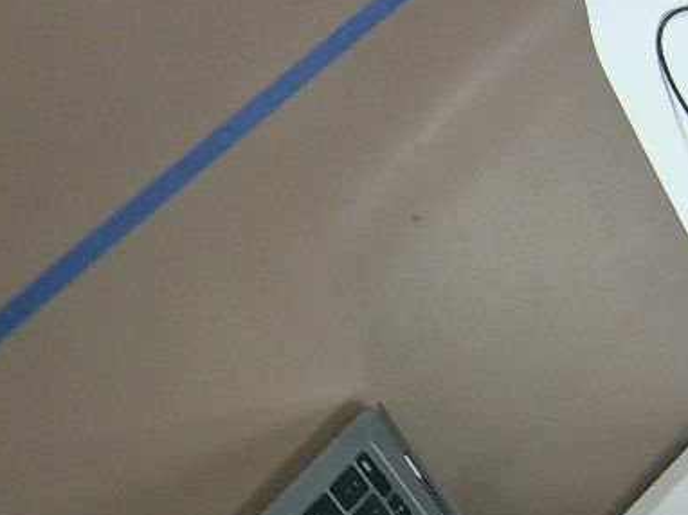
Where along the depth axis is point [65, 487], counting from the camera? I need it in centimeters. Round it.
~34 cm
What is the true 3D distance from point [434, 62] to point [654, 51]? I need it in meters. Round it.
~0.31 m
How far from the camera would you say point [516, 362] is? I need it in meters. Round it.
~0.45 m
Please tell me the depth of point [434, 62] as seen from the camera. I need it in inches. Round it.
~17 in
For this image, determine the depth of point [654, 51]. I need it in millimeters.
~660 mm
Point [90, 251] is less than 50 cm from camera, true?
yes
